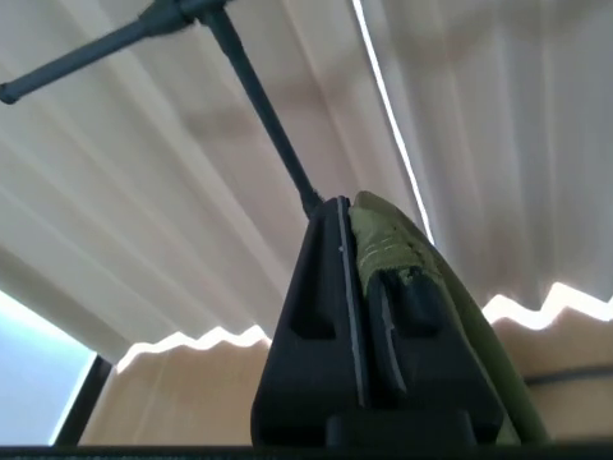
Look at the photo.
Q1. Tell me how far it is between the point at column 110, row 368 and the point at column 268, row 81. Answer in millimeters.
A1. 1525mm

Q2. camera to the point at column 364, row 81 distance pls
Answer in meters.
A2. 0.735m

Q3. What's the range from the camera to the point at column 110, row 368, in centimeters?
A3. 177.9cm

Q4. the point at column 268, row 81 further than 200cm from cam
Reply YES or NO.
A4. NO

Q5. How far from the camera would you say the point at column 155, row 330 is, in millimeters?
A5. 1626mm

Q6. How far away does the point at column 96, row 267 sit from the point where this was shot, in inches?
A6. 52.2in

